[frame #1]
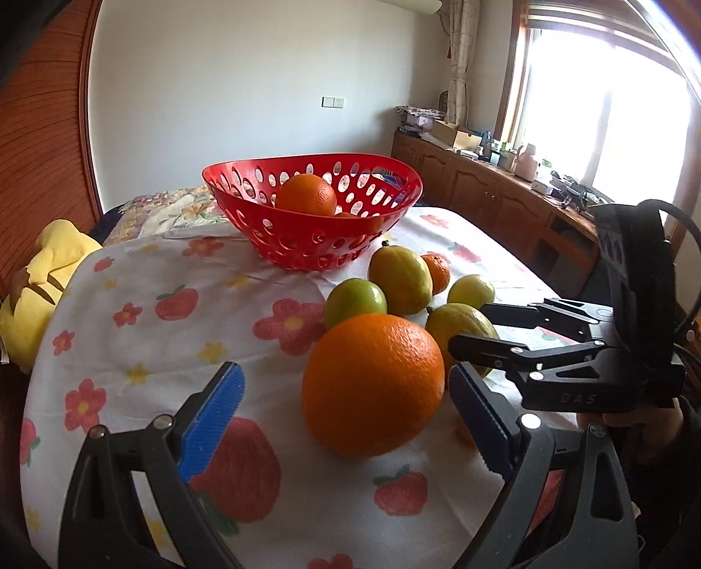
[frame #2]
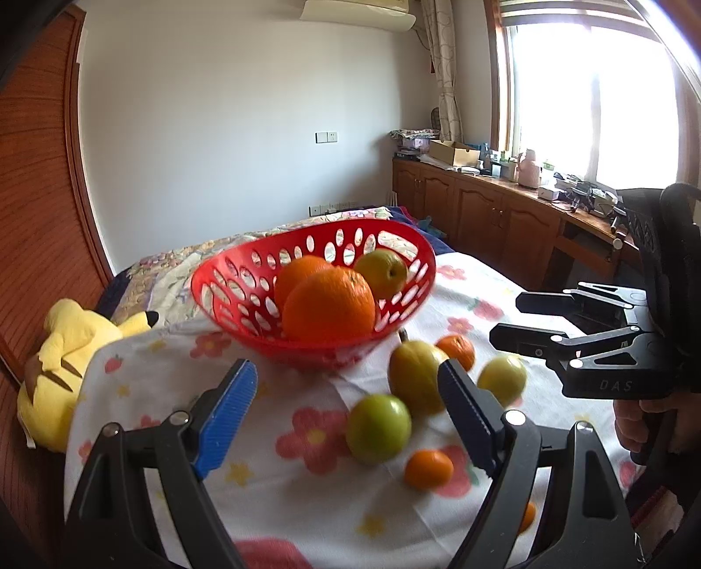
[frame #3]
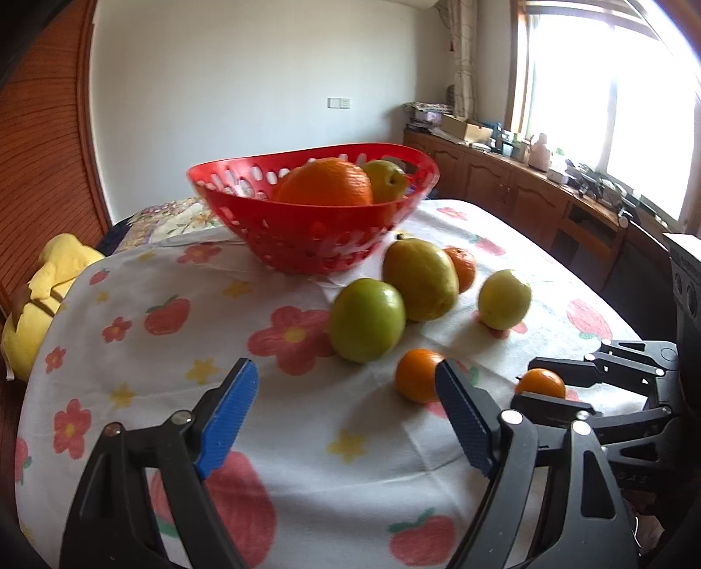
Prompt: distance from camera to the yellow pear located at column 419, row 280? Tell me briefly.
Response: That's 6.9 inches.

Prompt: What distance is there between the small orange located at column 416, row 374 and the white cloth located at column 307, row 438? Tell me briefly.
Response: I get 2.8 inches.

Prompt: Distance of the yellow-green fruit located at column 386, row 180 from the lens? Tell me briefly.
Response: I'd say 9.6 inches.

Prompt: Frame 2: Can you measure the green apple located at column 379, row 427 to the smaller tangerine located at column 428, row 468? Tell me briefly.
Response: ~1.9 inches

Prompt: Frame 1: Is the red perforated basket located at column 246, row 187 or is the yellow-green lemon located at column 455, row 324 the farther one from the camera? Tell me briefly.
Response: I think the red perforated basket.

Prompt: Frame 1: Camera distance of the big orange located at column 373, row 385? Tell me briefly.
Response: Approximately 4.5 inches.

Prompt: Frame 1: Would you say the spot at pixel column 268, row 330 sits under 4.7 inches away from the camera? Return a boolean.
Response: false

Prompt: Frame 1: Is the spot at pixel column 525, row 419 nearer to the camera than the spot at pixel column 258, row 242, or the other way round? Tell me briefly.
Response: The spot at pixel column 525, row 419 is closer to the camera.

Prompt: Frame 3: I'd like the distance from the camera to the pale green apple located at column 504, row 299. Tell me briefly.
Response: Around 7.1 inches.

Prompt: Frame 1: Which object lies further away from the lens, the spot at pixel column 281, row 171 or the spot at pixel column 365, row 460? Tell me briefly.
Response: Probably the spot at pixel column 281, row 171.

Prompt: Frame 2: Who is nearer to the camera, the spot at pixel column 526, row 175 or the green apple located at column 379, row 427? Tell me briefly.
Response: The green apple located at column 379, row 427 is nearer.

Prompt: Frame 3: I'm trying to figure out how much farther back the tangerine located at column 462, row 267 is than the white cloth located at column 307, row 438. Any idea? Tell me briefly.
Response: 3.3 inches, approximately.

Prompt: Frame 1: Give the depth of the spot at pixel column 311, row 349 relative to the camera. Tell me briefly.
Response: Maybe 8.3 inches.

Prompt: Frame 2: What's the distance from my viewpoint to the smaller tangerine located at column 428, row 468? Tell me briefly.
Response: Roughly 5.9 inches.

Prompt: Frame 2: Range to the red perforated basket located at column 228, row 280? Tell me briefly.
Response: Maybe 11.2 inches.

